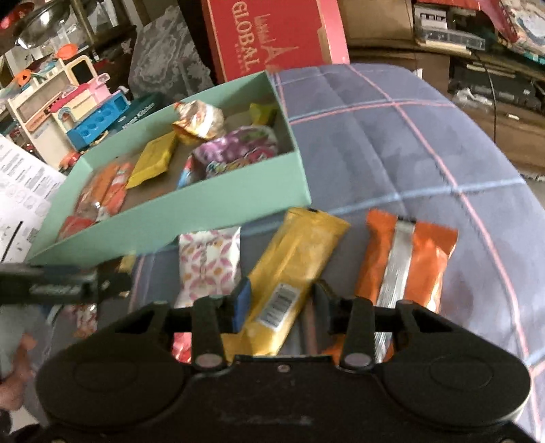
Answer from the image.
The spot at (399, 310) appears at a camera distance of 0.078m.
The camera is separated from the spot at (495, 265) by 0.140m.
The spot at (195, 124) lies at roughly 0.271m from the camera.
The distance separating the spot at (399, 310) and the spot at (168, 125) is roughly 0.415m.
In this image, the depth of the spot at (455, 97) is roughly 0.570m.
